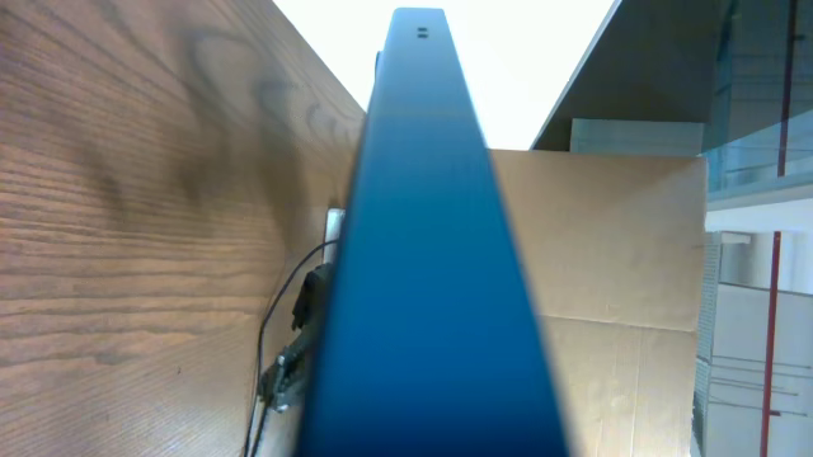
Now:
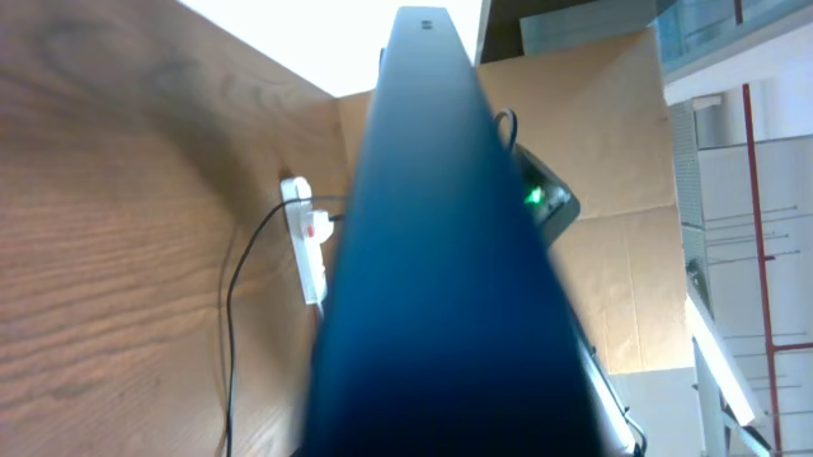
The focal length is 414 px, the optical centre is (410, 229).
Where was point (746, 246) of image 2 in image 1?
[751, 394]
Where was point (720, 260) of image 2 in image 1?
[722, 401]
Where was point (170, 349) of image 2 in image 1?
[198, 342]
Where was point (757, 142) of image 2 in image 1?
[780, 291]
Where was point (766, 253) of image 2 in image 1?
[772, 407]
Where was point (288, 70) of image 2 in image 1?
[362, 110]
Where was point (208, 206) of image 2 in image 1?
[267, 215]
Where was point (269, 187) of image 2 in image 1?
[319, 211]
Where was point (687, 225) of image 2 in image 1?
[697, 356]
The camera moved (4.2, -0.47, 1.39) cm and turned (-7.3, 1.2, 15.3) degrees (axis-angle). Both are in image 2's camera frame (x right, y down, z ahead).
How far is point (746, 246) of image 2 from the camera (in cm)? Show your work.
Same point in image 1: (751, 394)
Lens distortion: small
Without the rotation = (751, 394) rotated by (7.3, -1.2, -15.3) degrees = (751, 245)
Parallax in x = 751 − 746 = 5 px, too small to triangulate
Estimated depth ≈ 266.8 cm
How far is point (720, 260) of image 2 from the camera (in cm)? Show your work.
Same point in image 1: (722, 401)
Lens distortion: small
Without the rotation = (722, 401) rotated by (7.3, -1.2, -15.3) degrees = (725, 259)
Parallax in x = 725 − 720 = 5 px, too small to triangulate
Estimated depth ≈ 270.3 cm
